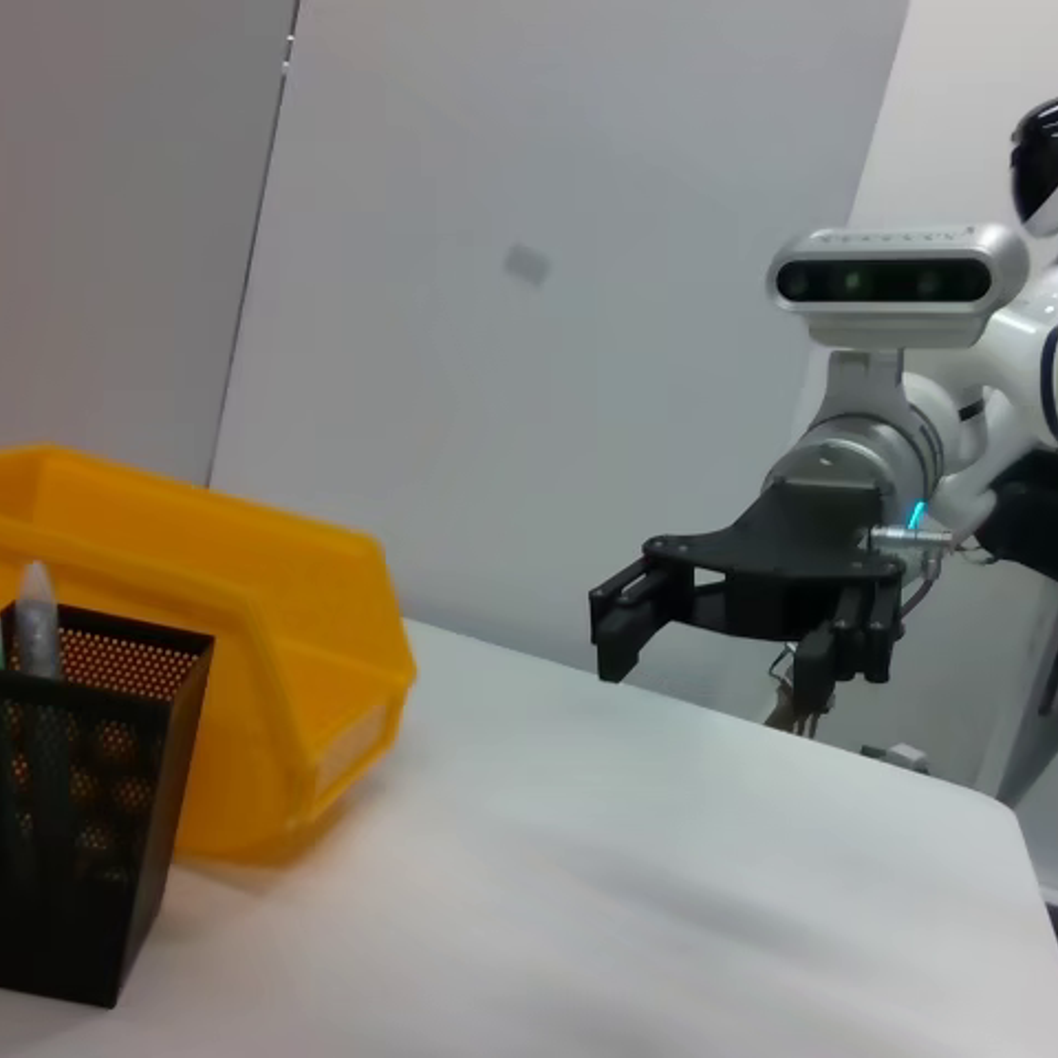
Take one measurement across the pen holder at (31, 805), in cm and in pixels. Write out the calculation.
Real span: about 13.1 cm
Edge pixels: (13, 989), (86, 610)
Span in the image = sqrt((86 - 13)^2 + (989 - 610)^2) = 386 px
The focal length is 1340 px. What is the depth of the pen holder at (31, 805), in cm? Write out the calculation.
Depth = focal length * real span / span in the image = 1340 * 13.1 / 386 = 45.5 cm
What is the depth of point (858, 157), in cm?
89.0
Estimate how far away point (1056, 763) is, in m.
2.133
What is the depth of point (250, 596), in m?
0.518
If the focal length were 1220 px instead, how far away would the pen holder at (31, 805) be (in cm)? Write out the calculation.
Depth = focal length * real span / span in the image = 1220 * 13.1 / 386 = 41.4 cm
